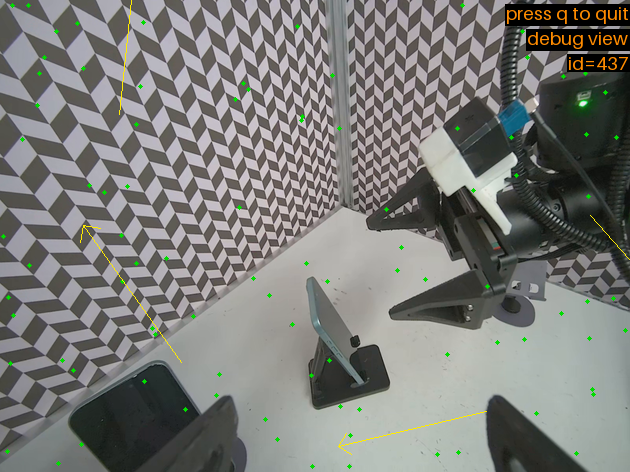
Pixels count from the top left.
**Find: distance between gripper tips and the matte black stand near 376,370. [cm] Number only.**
32.6

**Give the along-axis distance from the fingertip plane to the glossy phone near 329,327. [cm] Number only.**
17.0

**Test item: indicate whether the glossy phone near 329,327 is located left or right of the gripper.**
left

